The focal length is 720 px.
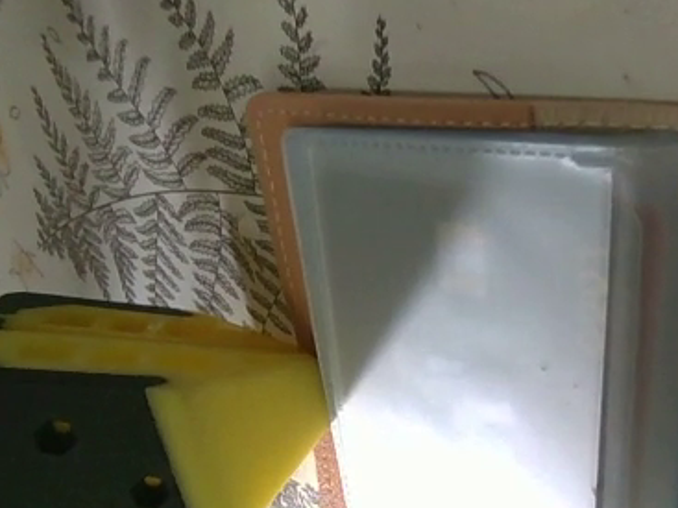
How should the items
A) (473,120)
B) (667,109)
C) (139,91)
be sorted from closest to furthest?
(667,109) → (473,120) → (139,91)

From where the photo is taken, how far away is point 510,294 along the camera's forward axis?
3.91 inches

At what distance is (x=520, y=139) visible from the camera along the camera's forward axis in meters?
0.093

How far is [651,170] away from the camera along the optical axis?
0.082 m

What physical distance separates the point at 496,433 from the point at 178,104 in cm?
9.8

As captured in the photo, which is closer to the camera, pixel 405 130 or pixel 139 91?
pixel 405 130

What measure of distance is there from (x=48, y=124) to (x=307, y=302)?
10.4 cm

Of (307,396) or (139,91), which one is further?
(139,91)

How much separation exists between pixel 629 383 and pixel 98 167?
0.149 m

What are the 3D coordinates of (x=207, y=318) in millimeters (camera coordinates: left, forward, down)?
(29, 166, 15)

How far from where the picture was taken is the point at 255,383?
0.132 meters

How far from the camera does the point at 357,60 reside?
123 millimetres

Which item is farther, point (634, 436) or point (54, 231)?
point (54, 231)

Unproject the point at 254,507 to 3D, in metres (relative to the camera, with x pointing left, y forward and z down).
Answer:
(0.015, 0.131, 0.046)

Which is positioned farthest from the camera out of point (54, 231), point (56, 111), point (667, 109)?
point (54, 231)

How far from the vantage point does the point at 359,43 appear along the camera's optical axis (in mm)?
121

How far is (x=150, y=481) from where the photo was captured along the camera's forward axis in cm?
12.5

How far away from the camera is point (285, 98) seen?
0.137 metres

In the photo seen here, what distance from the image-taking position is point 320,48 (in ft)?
0.420

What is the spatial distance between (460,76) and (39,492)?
9.4 cm

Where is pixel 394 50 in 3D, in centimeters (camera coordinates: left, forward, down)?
(-0.9, 11.7, -3.2)

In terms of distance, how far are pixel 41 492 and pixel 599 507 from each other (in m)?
0.088
